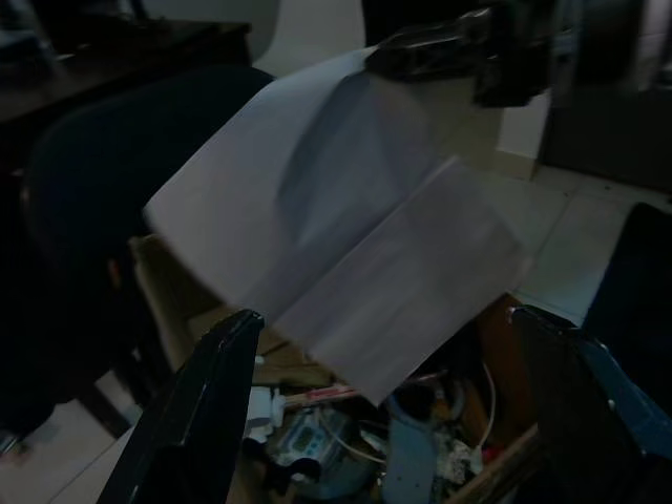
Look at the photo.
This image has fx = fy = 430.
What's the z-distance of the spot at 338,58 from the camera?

30.1 centimetres

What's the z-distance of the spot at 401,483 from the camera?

40.7 centimetres

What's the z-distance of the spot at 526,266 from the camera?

41.5 centimetres

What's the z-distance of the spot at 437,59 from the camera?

25.3 centimetres

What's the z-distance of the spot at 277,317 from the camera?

34.8 centimetres

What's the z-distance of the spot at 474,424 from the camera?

48.5 centimetres

